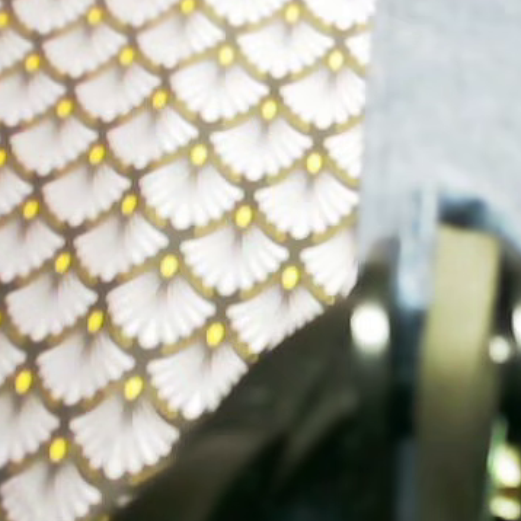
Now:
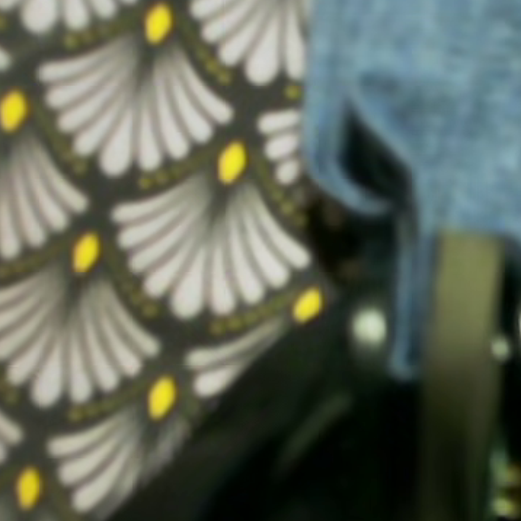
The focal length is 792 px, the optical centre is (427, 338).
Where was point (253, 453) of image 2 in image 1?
on the gripper
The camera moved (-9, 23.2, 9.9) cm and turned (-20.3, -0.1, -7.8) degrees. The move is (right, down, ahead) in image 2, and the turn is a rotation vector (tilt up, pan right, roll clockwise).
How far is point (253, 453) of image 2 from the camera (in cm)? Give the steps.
Match in image 1: it moves with the camera, so can't triangulate
Depth by eye: about 7.7 cm
